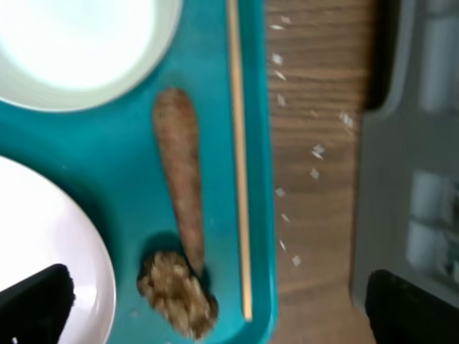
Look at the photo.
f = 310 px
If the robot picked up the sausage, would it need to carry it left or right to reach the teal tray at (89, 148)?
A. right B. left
B. left
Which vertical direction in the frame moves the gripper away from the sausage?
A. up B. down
B. down
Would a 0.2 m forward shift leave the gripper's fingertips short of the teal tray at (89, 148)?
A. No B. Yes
A. No
